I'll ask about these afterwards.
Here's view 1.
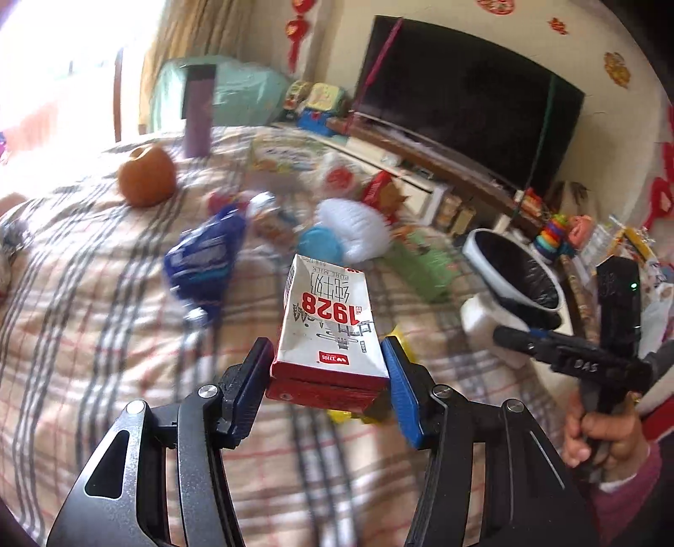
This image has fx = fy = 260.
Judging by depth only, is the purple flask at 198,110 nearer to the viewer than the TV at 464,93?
yes
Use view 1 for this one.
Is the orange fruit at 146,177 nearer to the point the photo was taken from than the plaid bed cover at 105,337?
no
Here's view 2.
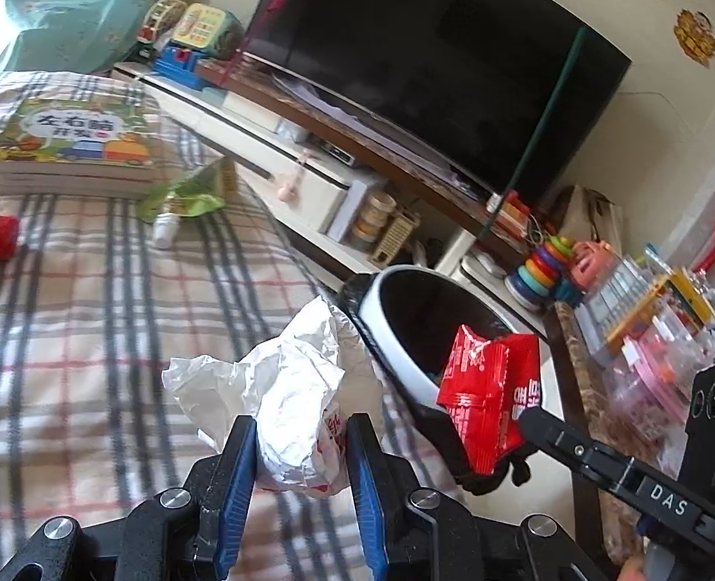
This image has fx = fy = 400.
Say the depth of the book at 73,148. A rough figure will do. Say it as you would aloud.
twenty-seven centimetres
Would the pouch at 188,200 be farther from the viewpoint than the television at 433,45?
no
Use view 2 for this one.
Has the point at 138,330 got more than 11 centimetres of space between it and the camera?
yes
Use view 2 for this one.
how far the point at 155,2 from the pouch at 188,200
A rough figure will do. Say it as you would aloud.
one hundred sixty-eight centimetres
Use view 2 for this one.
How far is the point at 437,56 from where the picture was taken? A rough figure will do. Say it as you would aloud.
one hundred eleven centimetres
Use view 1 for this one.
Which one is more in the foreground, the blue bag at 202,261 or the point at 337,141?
the blue bag at 202,261
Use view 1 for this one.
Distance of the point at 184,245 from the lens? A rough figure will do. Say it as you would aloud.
eighteen centimetres
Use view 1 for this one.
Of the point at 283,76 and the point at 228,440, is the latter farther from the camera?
no
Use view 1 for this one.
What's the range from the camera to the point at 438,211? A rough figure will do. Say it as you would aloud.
one hundred eighteen centimetres
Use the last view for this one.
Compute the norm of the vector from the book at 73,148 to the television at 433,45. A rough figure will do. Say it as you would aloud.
one hundred eighteen centimetres
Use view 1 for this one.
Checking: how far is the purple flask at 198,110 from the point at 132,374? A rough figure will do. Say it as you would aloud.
forty-five centimetres
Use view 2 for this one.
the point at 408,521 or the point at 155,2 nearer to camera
the point at 408,521
